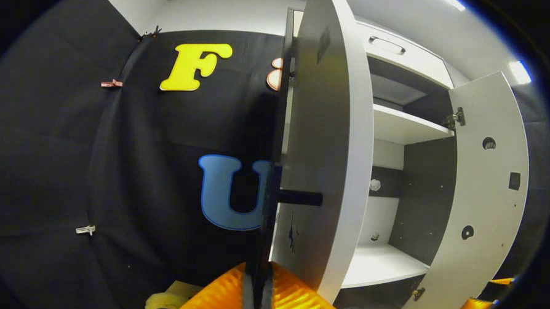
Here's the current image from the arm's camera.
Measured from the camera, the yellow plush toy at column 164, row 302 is 36 cm away.
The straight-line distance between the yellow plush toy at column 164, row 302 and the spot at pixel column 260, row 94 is 89 cm.
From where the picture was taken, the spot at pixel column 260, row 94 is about 71 cm away.
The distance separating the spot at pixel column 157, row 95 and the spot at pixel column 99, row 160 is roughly 37 cm.
